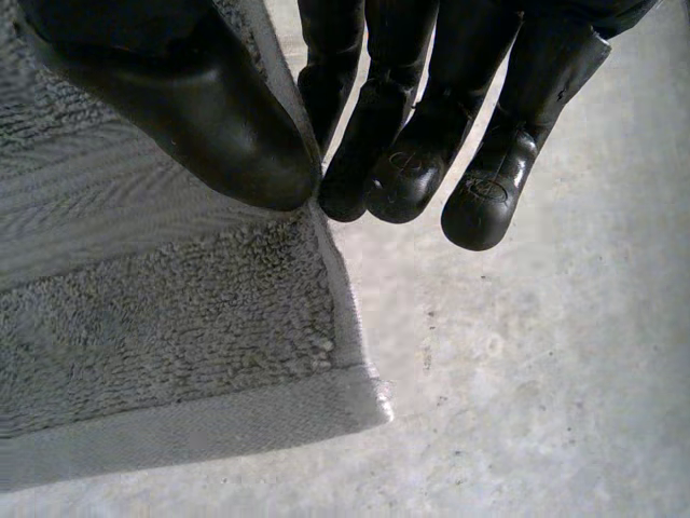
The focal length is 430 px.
Query: Does the point at (686, 304) or the point at (463, 445) sit farther from the camera?
a: the point at (463, 445)
b: the point at (686, 304)
Result: b
Query: Give me the direct distance from the point at (686, 304) to the point at (632, 376).
a: 27.2 centimeters
b: 13.4 centimeters
c: 38.6 centimeters
d: 19.1 centimeters
Result: d
Query: What's the distance from my viewpoint to the point at (575, 344)?
a: 78.4 centimeters
b: 138.2 centimeters
Result: a
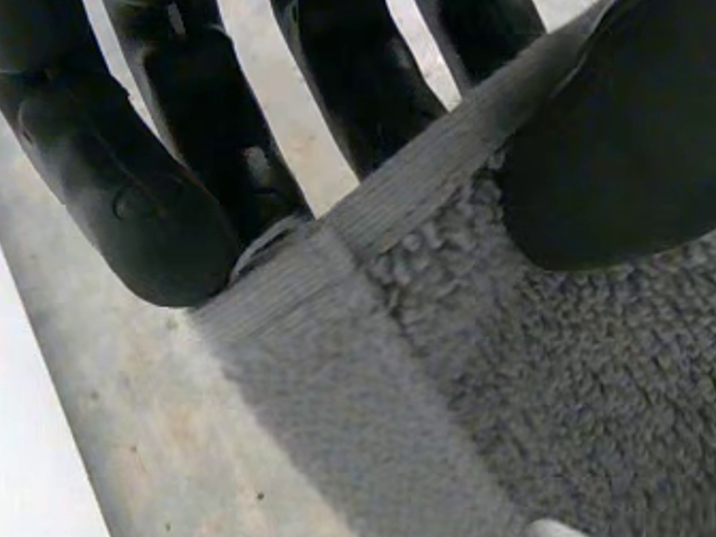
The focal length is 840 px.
Query: Give me the direct distance from the point at (286, 128) to the point at (92, 278).
a: 29.3 centimeters
b: 19.5 centimeters
Result: b
Query: What's the distance from my viewpoint to the point at (248, 467)?
a: 200.7 centimeters
b: 109.6 centimeters
c: 59.8 centimeters
Result: c
